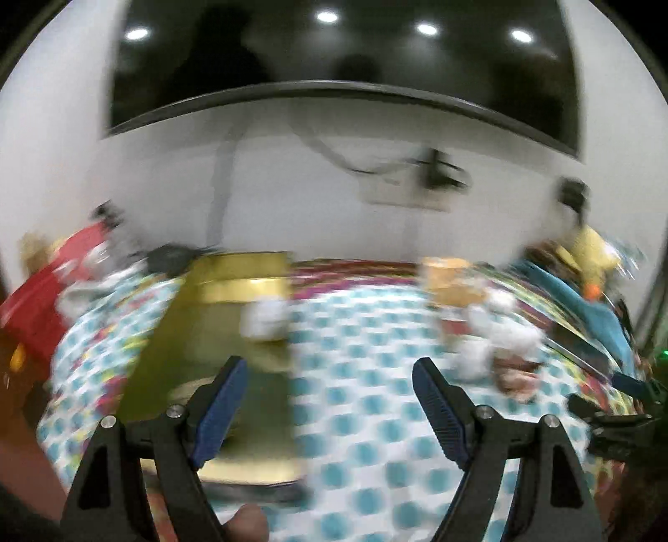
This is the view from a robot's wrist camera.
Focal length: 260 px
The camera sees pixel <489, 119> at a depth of 0.29 metres.
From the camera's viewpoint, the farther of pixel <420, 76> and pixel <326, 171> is pixel <326, 171>.
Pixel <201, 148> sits 0.40 metres from the camera.
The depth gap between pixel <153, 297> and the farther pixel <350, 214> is 0.11 metres.
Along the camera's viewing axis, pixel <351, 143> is 0.40 metres out.
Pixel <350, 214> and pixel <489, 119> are 0.32 metres apart.
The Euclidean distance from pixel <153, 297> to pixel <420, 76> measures 0.54 metres.
